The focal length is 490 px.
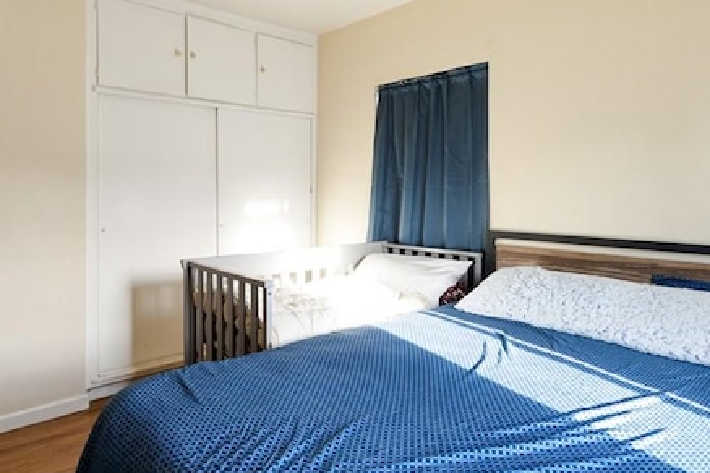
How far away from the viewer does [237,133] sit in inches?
129

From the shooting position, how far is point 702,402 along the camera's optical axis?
4.70ft

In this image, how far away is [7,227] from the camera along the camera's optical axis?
2.37 m

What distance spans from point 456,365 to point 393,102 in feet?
6.47

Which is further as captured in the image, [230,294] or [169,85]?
[169,85]

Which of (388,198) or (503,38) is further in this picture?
(388,198)

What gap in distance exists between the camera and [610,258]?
2.29 metres

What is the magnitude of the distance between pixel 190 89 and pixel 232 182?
2.18ft

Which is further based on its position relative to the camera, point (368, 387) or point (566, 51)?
point (566, 51)

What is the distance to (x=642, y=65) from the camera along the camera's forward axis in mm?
2165

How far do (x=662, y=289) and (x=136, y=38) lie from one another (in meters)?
2.91

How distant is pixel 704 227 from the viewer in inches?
81.4

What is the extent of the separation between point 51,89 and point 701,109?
120 inches

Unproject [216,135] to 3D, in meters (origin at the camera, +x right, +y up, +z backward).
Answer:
(-0.93, 0.68, -3.17)

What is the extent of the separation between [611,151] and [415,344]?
1.29m

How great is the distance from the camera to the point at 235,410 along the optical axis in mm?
1329

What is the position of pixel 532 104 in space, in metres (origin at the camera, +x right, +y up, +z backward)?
(0.91, 0.69, -2.54)

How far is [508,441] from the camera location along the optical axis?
121 cm

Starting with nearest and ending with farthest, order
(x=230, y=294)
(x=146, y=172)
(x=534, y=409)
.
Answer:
(x=534, y=409)
(x=230, y=294)
(x=146, y=172)

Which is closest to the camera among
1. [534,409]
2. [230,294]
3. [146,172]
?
[534,409]

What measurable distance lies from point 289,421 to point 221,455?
203 mm

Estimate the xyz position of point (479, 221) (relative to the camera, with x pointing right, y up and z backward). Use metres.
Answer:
(0.69, 0.10, -2.81)

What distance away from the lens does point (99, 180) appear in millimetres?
2695
